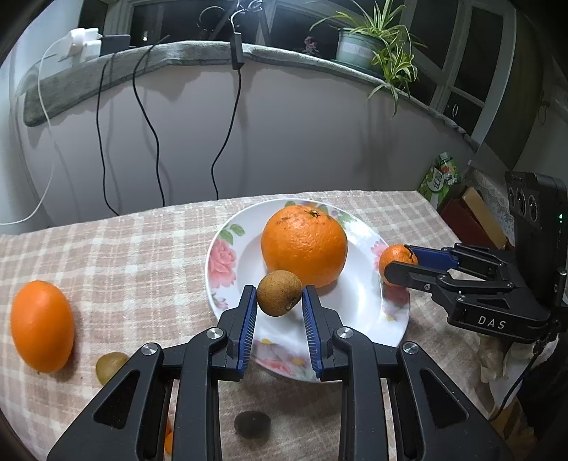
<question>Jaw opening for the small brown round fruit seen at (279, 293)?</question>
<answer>around 2.8 cm</answer>
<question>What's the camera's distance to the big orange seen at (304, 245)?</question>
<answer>around 15.6 cm</answer>
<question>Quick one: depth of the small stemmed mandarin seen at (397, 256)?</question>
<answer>around 16.2 cm</answer>
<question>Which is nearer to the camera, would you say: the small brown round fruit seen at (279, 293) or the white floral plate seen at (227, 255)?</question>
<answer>the small brown round fruit</answer>
